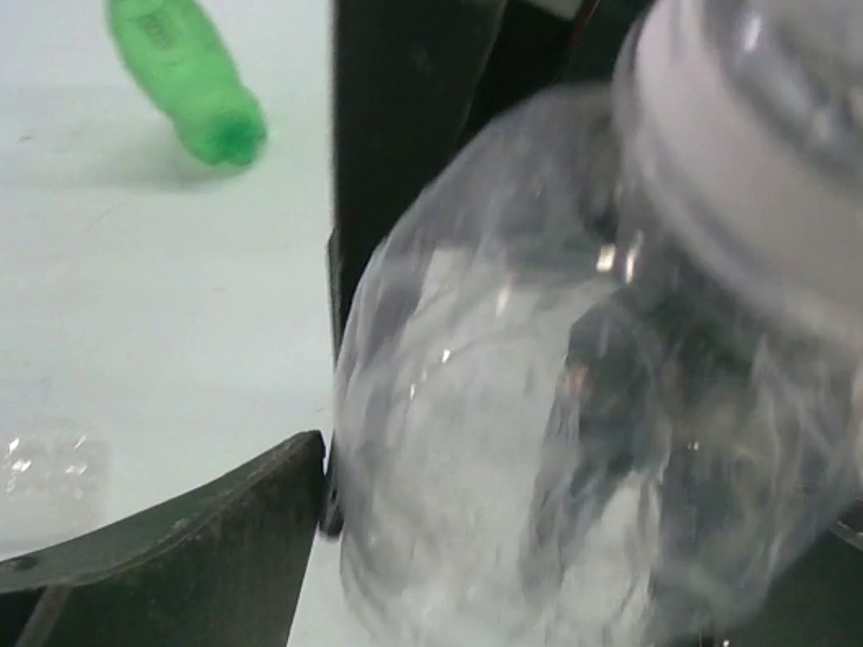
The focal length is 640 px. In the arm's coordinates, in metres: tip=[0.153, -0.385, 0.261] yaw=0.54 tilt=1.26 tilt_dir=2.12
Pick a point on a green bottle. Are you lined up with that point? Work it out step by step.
Green bottle: pixel (172, 48)
Going straight down, the gripper lands at: (526, 554)
Offset right in the image ≈ -0.211 m
Offset up in the image ≈ 0.285 m
Image right, in the arm's axes = (cos(yaw), sin(yaw)) = (cos(0.54), sin(0.54)) = (0.858, 0.514)
Image up, in the arm's axes = (-sin(yaw), cos(yaw)) = (-0.514, 0.858)
Move = offset right * image right + offset up * image up = -0.211 * (0.858, 0.514) + 0.285 * (-0.514, 0.858) = (-0.328, 0.136) m
New position = tip + move = (0.153, -0.385) + (-0.328, 0.136) = (-0.175, -0.249) m
Distance to move = sqrt((-0.328)^2 + 0.136^2) = 0.355 m
Lined up (within 0.02 m)? 0.355 >= 0.02, so no
